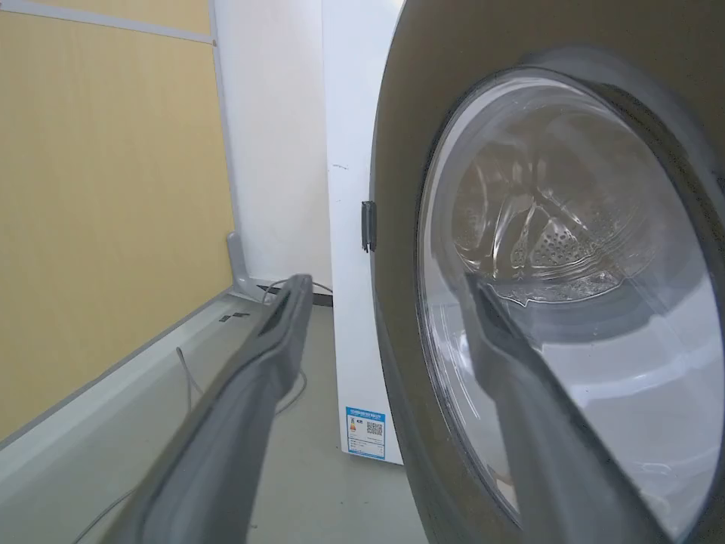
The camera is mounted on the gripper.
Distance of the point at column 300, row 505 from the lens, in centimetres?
The estimated depth of the point at column 300, row 505 from the camera is 62.5 centimetres.
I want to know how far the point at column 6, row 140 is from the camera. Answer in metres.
The distance from the camera to the point at column 6, row 140 is 0.613 metres.
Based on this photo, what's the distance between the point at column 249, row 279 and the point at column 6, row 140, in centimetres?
Measured point to point, the point at column 249, row 279 and the point at column 6, row 140 are 68.2 centimetres apart.
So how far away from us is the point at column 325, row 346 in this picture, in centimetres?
The range from the camera to the point at column 325, row 346 is 101.7 centimetres.
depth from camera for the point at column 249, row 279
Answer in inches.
From the lens, the point at column 249, row 279 is about 47.7 inches away.
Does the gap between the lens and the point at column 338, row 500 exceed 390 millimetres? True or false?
true
